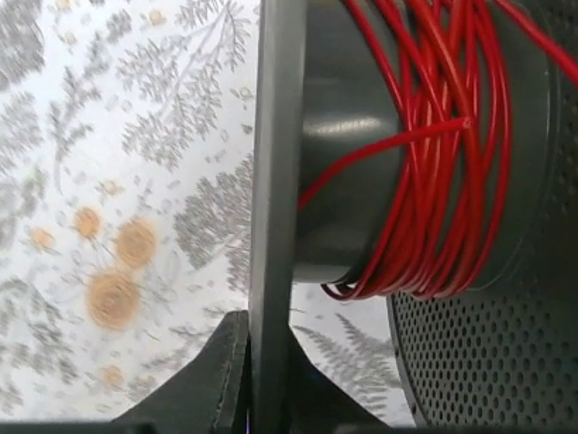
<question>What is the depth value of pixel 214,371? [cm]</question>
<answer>9.9 centimetres</answer>
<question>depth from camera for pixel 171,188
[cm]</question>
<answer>36.4 centimetres</answer>
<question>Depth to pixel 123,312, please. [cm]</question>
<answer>36.3 centimetres</answer>
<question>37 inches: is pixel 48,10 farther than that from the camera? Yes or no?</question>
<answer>No</answer>
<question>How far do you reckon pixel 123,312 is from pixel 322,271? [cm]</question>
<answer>25.4 centimetres</answer>
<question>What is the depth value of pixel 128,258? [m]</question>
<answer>0.365 metres</answer>
